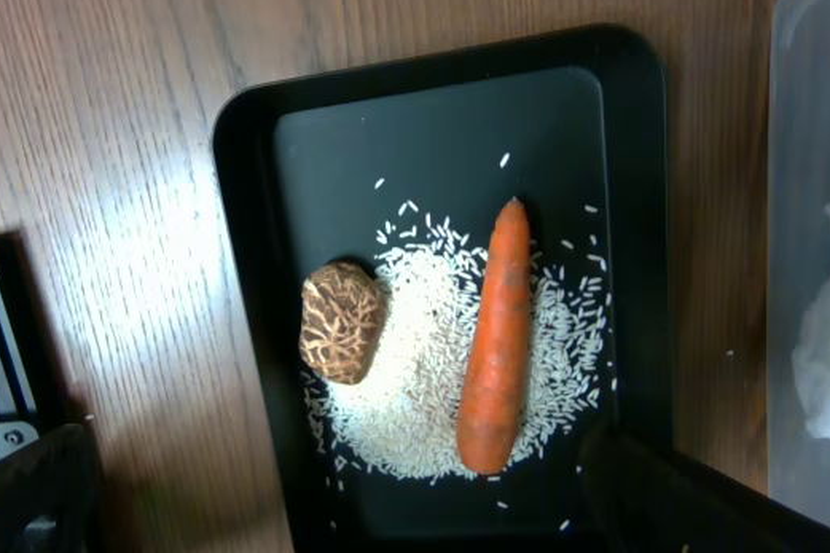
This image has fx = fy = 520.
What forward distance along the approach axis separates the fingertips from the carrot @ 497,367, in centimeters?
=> 13.2 centimeters.
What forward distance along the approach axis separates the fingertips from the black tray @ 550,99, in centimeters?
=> 17.8 centimeters.
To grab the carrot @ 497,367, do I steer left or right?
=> Right.
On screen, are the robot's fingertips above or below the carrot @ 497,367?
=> Below.
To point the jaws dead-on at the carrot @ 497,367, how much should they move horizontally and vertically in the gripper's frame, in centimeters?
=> Right by 7.7 centimeters, down by 8.1 centimeters.
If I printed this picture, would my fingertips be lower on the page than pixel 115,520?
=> No.
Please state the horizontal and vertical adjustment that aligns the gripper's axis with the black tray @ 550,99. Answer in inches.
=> Right by 3.8 inches, up by 1.5 inches.
